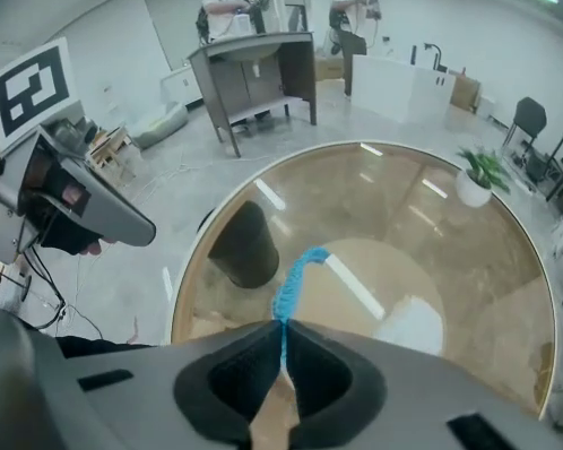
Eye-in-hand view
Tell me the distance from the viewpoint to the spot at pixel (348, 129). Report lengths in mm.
Approximately 1270 millimeters.

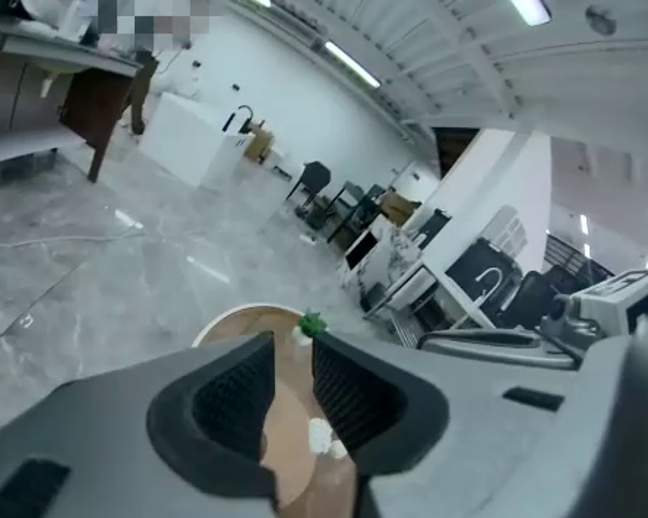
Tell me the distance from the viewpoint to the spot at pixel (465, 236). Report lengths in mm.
Approximately 2006 millimeters.

